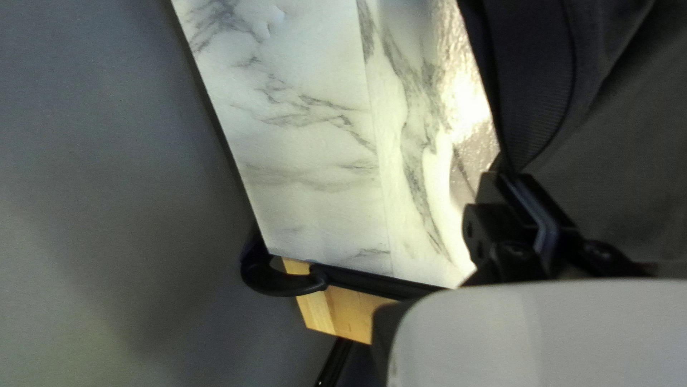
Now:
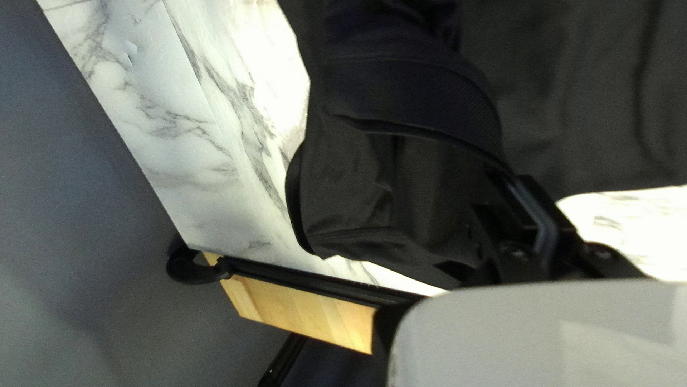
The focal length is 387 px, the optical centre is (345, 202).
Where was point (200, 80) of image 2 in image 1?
[367, 58]
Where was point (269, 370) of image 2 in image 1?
[319, 382]
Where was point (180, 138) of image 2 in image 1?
[309, 128]
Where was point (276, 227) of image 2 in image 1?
[406, 234]
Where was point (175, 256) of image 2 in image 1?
[248, 262]
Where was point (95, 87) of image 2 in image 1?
[203, 62]
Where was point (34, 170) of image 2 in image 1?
[128, 161]
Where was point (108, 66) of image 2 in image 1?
[234, 36]
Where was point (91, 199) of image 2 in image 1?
[179, 196]
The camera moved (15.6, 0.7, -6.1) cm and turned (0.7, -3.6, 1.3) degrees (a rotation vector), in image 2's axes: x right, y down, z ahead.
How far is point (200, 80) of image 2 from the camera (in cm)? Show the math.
Same point in image 1: (367, 58)
Lens distortion: small
Corrected for the turn = (367, 58) rotated by (-0.7, 3.6, -1.3) degrees = (388, 62)
Shift in x = 388 − 200 = 188 px
Pixels from centre = 388 − 345 = 43 px
Depth = (focal length × move right − pixels from centre × move ahead) / shift = (387 × 15.6 − 43 × (-6.1)) / 188 = (6037.2 − (-262.3)) / 188 = 6299.5 / 188 = 33.5 cm
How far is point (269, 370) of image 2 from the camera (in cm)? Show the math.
Same point in image 1: (319, 382)
Lens distortion: small
Corrected for the turn = (319, 382) rotated by (-0.7, 3.6, -1.3) degrees = (347, 388)
Shift in x = 347 − 269 = 78 px
Pixels from centre = 347 − 345 = 2 px
Depth = (focal length × move right − pixels from centre × move ahead) / shift = (387 × 15.6 − 2 × (-6.1)) / 78 = (6037.2 − (-12.2)) / 78 = 6049.4 / 78 = 77.6 cm
